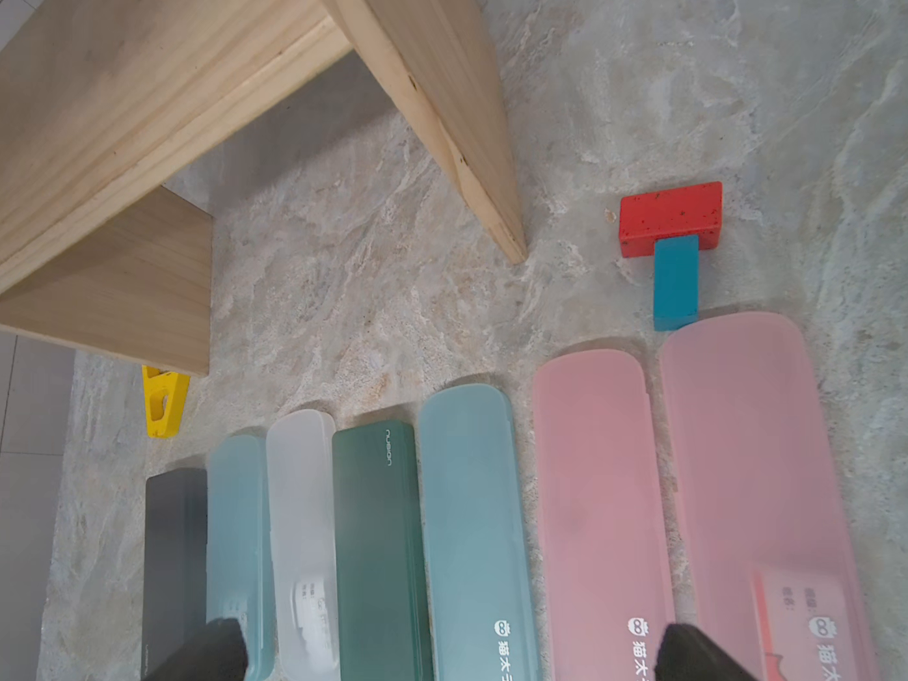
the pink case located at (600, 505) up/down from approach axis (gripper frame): Down: 11.0cm
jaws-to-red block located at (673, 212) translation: Right: 14.0cm / up: 5.6cm / forward: 23.5cm
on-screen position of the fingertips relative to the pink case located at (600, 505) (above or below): Below
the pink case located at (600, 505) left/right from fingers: Right: 9.8cm
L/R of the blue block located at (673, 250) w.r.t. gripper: Right
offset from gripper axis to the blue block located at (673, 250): Right: 14.0cm / up: 3.6cm
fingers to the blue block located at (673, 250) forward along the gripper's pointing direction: 22.5cm
